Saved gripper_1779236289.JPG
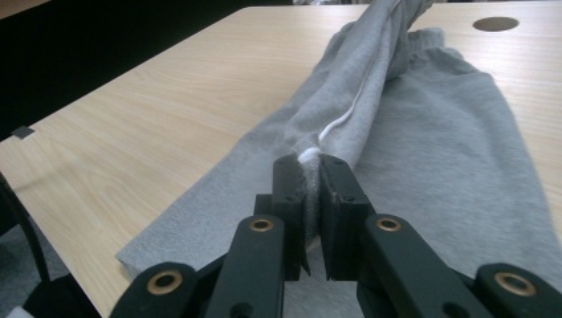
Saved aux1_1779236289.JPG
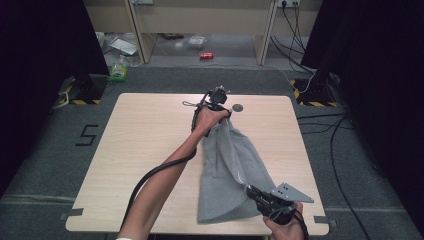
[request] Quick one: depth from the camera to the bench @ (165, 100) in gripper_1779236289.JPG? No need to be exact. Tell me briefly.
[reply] Close to 41 cm.
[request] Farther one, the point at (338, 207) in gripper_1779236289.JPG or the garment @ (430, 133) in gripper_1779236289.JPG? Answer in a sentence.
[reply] The garment @ (430, 133) in gripper_1779236289.JPG is the more distant one.
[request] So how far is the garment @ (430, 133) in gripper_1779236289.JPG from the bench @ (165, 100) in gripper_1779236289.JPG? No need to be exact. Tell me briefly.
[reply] Looks like 34 cm.
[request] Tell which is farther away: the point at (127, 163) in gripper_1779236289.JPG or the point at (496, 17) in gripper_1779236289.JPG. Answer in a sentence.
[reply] The more distant is the point at (496, 17) in gripper_1779236289.JPG.
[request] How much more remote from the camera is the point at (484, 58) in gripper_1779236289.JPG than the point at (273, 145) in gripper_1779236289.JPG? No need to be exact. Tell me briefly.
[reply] 4 cm more distance.
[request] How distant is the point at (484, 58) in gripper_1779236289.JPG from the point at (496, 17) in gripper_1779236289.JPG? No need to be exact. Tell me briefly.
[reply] Close to 12 cm.
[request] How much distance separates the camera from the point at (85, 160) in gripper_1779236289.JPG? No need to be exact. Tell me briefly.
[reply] 34 cm or so.
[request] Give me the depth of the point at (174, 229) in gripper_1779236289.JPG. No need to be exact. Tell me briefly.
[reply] Close to 24 cm.
